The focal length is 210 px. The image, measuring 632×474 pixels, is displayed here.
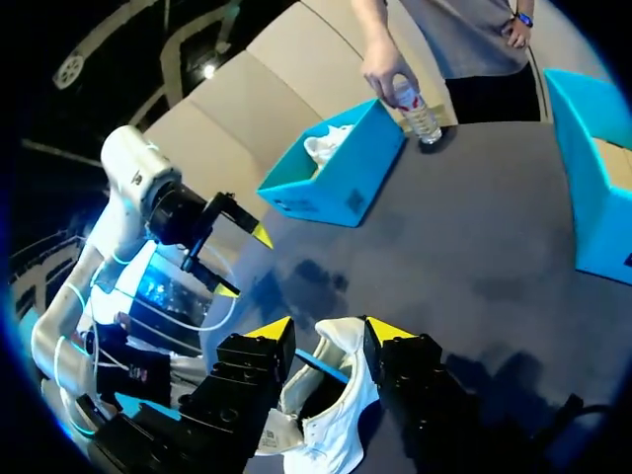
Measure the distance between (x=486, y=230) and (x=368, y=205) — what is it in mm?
254

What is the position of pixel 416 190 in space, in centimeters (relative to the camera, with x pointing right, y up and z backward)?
(16.9, 10.4, -37.6)

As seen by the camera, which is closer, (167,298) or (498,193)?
(498,193)

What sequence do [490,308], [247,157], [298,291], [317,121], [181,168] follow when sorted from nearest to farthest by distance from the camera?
[490,308] < [298,291] < [181,168] < [247,157] < [317,121]

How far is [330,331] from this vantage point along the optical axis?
0.623 ft

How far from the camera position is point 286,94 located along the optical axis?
174.8cm

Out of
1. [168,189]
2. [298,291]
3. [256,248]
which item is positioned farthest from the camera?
[256,248]

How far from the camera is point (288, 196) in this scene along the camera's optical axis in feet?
1.588

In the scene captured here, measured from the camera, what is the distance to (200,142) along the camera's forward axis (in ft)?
4.622

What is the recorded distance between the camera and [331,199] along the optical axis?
0.384 m

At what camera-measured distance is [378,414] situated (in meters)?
0.199

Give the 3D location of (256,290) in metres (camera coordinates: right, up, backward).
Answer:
(-0.221, -0.143, -0.583)

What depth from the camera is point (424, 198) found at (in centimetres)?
35.1

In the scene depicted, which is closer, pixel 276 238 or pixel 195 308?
pixel 276 238

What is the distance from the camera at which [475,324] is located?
19.2cm

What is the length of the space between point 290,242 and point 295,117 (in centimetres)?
185.7

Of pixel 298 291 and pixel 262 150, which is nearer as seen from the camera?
pixel 298 291

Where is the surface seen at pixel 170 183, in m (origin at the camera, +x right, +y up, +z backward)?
(-0.230, 0.086, -0.225)

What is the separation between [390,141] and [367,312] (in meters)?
0.395

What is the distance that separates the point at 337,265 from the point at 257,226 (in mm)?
193

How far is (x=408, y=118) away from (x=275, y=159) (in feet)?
5.774

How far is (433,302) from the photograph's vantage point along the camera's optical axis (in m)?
0.248

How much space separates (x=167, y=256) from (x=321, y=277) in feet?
5.796
